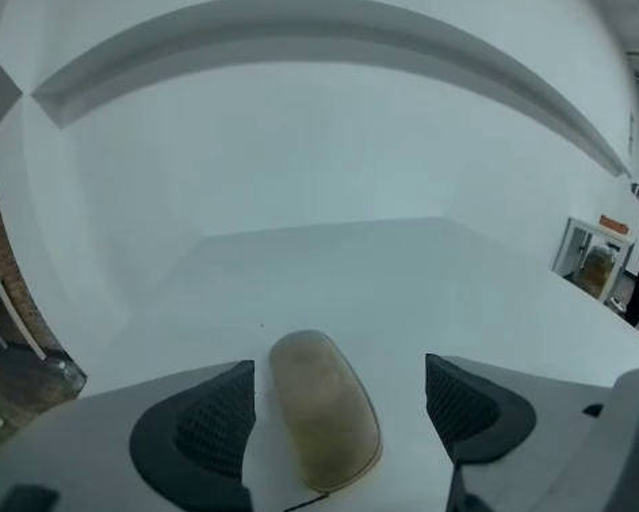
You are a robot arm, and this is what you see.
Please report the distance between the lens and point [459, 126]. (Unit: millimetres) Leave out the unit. 653
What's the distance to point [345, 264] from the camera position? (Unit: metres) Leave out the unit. 0.475
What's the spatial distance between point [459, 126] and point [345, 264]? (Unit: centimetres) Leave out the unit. 77.8
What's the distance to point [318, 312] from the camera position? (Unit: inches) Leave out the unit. 13.2
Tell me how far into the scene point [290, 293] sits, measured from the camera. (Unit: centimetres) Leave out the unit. 38.7
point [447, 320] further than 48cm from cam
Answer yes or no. No
